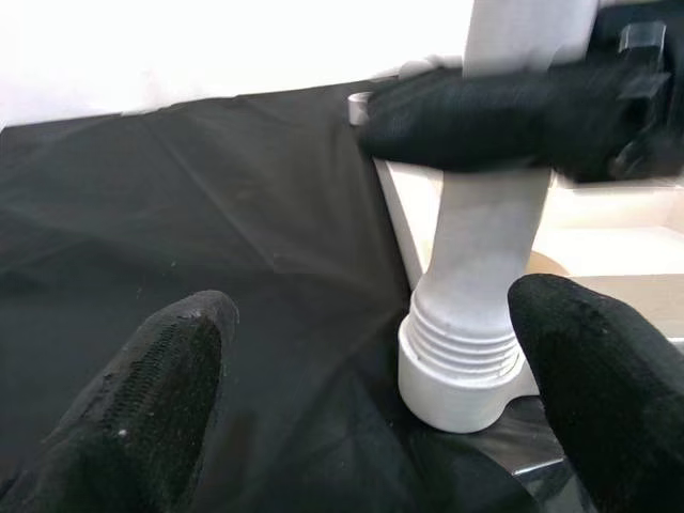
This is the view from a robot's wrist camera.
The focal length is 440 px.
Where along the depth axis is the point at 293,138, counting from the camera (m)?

0.563 meters.

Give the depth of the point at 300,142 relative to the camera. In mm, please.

552 millimeters.

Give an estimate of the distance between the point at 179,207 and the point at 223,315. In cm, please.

36.1 centimeters.

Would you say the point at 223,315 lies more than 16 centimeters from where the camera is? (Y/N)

N.

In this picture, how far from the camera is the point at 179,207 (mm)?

421 millimeters.

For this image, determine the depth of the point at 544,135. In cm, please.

10.0 centimeters.

